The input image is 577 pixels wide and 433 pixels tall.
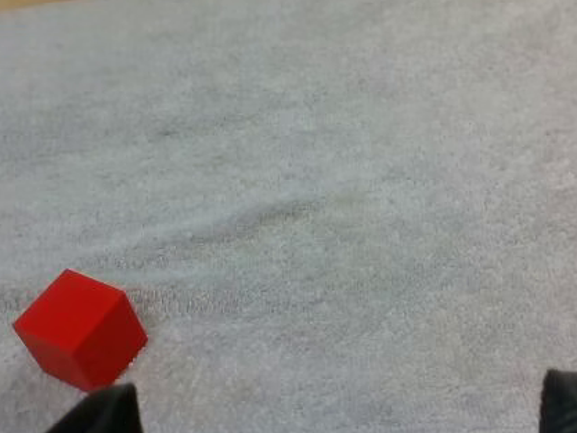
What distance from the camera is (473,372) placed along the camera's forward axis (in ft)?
1.203

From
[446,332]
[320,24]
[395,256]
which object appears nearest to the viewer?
[446,332]

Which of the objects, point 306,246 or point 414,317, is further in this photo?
point 306,246

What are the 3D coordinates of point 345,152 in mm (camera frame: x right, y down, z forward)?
(33, -37, 485)

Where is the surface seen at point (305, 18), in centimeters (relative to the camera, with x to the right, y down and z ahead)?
(1.2, -13.7, 59.3)

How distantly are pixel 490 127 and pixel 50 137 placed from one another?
0.272 m

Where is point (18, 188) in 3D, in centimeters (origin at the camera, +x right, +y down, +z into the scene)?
(-16.1, -1.6, 50.8)

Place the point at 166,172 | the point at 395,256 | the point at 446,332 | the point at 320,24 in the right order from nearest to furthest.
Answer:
the point at 446,332 → the point at 395,256 → the point at 166,172 → the point at 320,24

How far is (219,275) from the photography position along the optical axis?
0.432 metres

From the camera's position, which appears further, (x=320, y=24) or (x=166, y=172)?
(x=320, y=24)

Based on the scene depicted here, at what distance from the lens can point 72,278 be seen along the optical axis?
0.397 metres

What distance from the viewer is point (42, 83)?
587mm

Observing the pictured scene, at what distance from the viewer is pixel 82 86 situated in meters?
0.576

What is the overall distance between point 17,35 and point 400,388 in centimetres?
42.5

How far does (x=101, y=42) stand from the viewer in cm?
61.4

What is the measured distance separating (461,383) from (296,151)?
7.26 inches

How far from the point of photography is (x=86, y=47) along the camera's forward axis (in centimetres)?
61.1

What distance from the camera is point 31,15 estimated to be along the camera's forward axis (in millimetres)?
653

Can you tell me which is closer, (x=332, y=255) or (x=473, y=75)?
(x=332, y=255)

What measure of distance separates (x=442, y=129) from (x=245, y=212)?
0.123m

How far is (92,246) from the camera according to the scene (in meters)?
0.463

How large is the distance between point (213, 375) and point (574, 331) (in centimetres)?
16.4

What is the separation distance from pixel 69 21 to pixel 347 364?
1.263 ft
